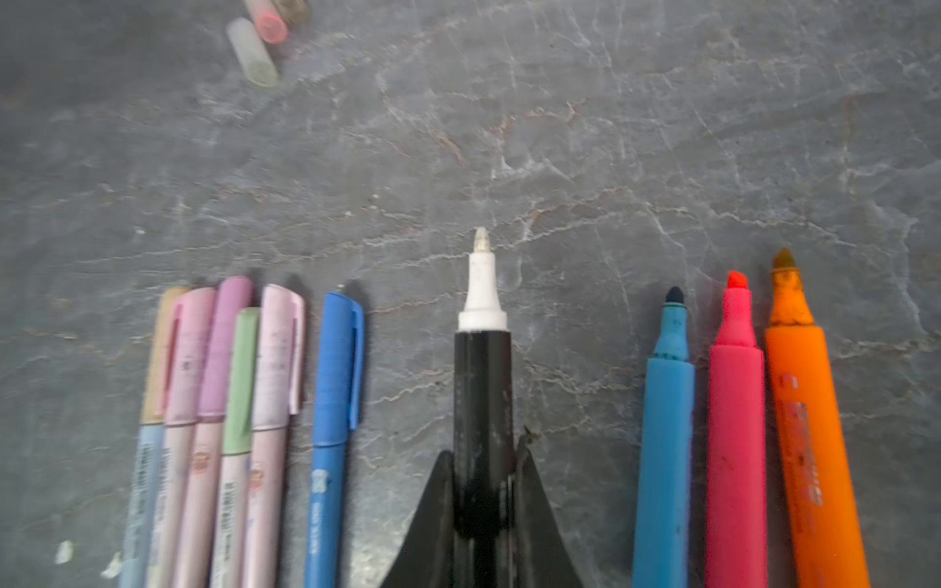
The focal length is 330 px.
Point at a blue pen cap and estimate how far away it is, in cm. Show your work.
Location: (341, 325)
Edge pixels: (318, 369), (361, 372)
Span in the image = sqrt((361 - 318)^2 + (372 - 369)^2) = 43 px
True span ≈ 1.8 cm
Distance = focal length * true span / span in the image = 330 * 1.8 / 43 = 13.8 cm
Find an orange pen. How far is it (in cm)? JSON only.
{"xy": [821, 503], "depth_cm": 9.8}
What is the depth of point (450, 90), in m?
0.176
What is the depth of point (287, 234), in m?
0.175
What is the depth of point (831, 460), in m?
0.099
